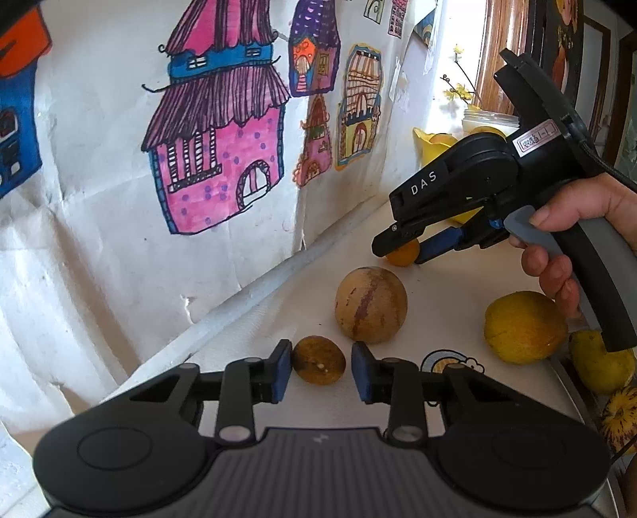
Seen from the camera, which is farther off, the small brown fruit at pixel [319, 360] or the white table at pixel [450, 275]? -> The white table is deeper.
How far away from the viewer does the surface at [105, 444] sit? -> Somewhere near 4.5cm.
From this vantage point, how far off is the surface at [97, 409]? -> 5.5cm from the camera.
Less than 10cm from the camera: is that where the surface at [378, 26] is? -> no
